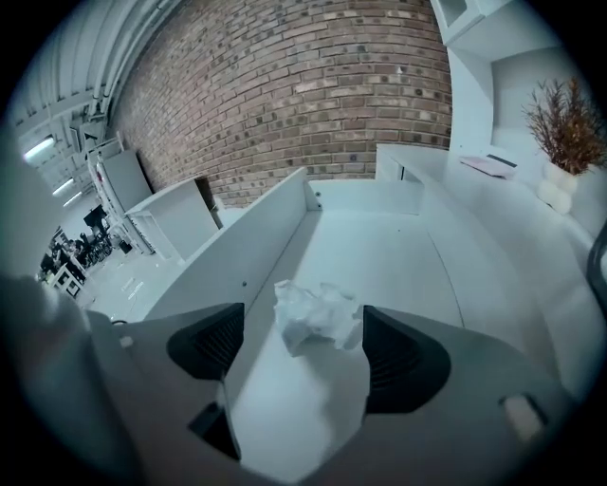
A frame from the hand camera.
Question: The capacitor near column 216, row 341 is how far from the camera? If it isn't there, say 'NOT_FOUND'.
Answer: NOT_FOUND

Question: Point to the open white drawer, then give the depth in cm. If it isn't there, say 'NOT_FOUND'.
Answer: column 255, row 259, 19.6 cm

